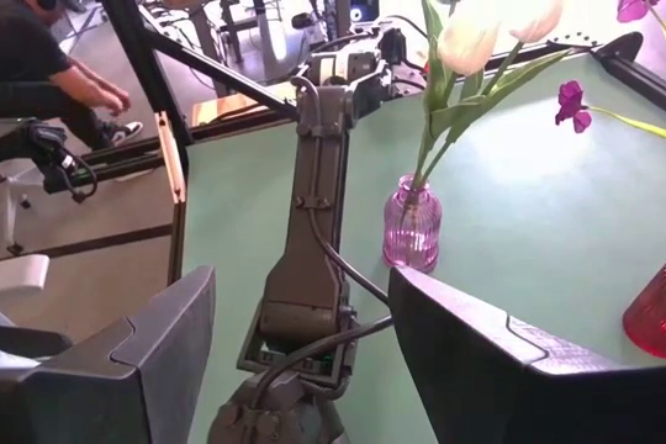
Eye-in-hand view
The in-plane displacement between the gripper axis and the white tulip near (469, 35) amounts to 108 millimeters to the right and 75 millimeters up.
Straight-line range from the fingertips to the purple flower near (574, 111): 275 millimeters.
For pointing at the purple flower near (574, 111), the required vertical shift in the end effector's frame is up.
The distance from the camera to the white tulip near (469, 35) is 244 millimeters.
